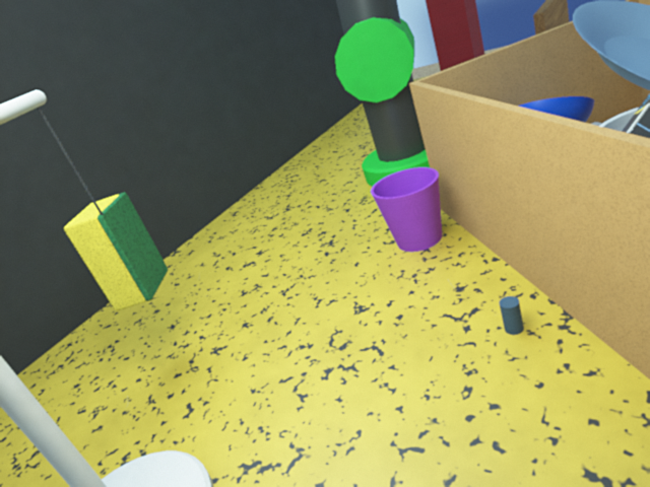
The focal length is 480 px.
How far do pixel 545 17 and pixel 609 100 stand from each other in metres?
2.21

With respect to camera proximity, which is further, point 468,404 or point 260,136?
point 260,136

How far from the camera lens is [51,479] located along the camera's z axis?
1.426 ft

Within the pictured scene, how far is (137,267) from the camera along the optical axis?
0.46 m

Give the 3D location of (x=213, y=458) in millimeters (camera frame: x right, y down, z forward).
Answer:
(-90, 175, 394)

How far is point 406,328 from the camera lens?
0.46 meters

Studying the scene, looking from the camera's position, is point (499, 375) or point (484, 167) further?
point (484, 167)

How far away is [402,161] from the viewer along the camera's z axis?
0.75 m

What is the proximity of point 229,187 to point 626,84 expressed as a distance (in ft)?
2.18

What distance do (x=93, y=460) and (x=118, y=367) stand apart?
0.14m

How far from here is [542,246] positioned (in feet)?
1.32

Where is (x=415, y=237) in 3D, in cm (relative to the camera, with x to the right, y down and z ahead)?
(10.5, -0.6, 55.9)

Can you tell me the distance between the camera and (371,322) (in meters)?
0.48

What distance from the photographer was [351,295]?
0.54m

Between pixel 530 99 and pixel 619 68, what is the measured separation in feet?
0.62

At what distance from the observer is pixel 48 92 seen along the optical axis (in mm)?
666

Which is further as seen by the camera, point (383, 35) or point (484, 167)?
point (383, 35)
